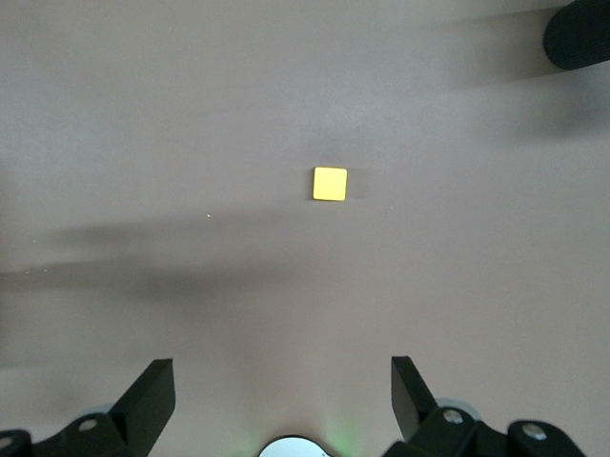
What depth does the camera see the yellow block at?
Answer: 57.2 centimeters
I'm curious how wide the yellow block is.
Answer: 5.0 centimeters
